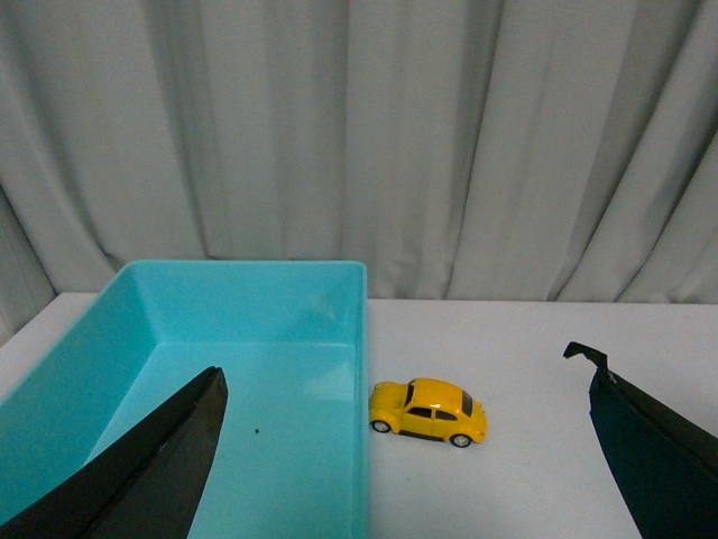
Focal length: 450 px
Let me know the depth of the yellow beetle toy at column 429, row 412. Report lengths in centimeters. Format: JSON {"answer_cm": 38}
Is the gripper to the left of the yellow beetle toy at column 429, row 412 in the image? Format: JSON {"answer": true}
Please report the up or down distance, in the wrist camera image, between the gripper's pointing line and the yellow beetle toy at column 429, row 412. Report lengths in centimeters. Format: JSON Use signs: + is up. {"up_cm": -22}
